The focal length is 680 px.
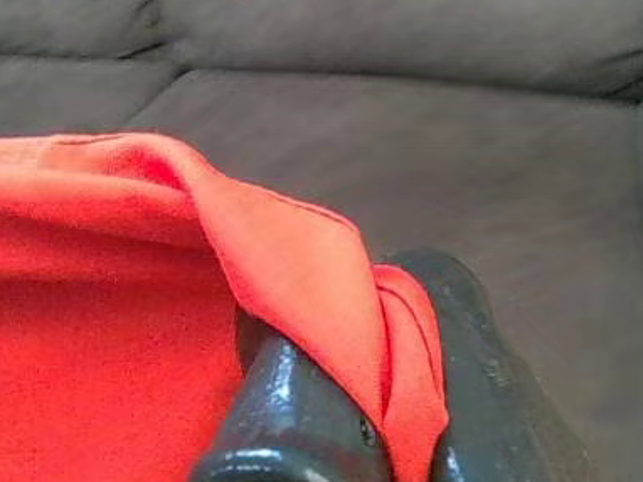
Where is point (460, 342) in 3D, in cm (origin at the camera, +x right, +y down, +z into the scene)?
(1.3, 1.0, 6.7)

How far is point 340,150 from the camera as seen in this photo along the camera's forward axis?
0.579 metres

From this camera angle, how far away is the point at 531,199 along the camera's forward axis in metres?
0.519

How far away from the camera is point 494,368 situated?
2.55 inches

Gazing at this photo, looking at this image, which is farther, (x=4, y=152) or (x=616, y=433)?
(x=616, y=433)

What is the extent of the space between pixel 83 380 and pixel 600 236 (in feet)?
1.450

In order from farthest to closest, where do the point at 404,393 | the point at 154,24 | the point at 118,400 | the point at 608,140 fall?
1. the point at 154,24
2. the point at 608,140
3. the point at 118,400
4. the point at 404,393

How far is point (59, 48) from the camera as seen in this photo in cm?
78.1

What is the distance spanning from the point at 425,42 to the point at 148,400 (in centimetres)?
57.8

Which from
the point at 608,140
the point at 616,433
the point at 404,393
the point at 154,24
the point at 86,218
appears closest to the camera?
the point at 404,393

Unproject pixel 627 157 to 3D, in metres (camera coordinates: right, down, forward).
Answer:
(0.236, -0.065, 0.557)

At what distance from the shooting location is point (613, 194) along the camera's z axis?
1.708ft

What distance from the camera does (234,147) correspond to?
0.602 meters

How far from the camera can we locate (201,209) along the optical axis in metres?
0.074

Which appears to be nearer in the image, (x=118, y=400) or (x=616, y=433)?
(x=118, y=400)

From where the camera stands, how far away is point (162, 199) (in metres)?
0.079

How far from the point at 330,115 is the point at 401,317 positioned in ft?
1.853

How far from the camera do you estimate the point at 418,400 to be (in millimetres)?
62

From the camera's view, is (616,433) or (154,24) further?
(154,24)

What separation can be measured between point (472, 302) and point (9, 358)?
3.20 inches

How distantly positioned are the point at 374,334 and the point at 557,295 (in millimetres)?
412

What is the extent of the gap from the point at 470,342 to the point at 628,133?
1.878ft

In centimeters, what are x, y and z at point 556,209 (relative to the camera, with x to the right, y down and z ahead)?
(16.7, -2.3, 51.0)
